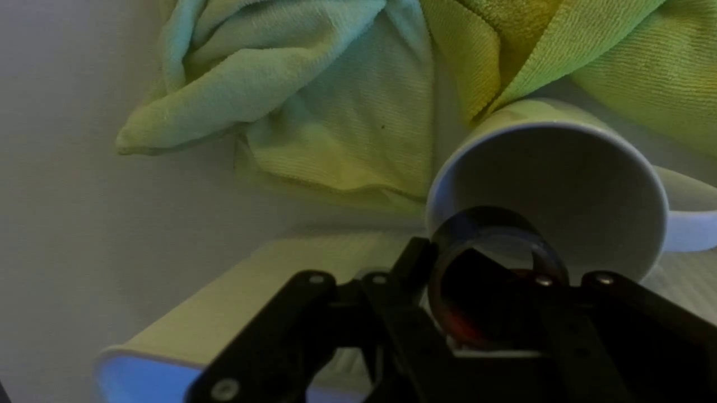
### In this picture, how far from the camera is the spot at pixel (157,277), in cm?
39.1 cm.

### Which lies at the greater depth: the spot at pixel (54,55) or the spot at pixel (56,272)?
The spot at pixel (56,272).

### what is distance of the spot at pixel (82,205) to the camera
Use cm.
38.9 cm.

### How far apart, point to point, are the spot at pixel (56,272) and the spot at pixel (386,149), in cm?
40.1 cm.

